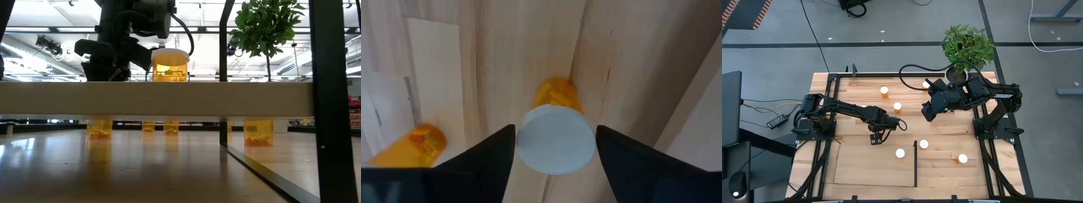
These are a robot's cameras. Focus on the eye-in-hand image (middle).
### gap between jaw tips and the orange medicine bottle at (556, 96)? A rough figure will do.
I estimate 4 cm.

